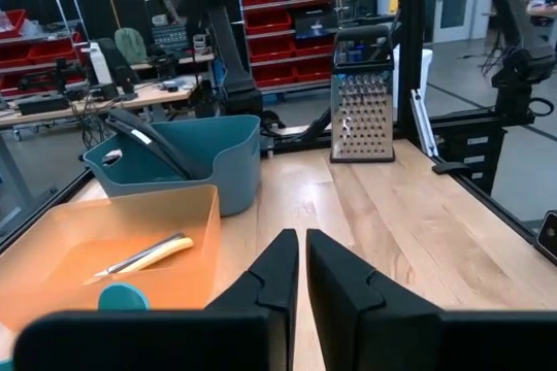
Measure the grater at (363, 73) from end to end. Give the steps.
True span ≈ 25.3 cm
Edges: (363, 26), (363, 161)
Span in the image = 161 − 26 = 135 px
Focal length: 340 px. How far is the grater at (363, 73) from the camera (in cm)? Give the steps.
Depth = focal length × true span ÷ span in the image = 340 × 25.3 ÷ 135 = 63.7 cm
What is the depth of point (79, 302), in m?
0.360
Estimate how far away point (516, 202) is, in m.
2.121
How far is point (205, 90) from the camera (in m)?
2.608
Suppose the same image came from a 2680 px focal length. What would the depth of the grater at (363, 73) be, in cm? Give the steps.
Depth = focal length × true span ÷ span in the image = 2680 × 25.3 ÷ 135 = 502.3 cm
